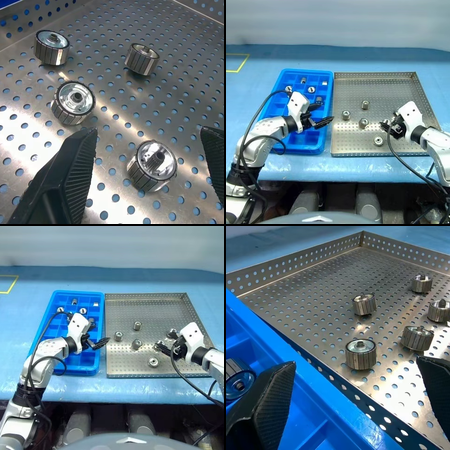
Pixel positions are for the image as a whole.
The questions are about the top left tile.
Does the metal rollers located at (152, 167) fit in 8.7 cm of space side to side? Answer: yes
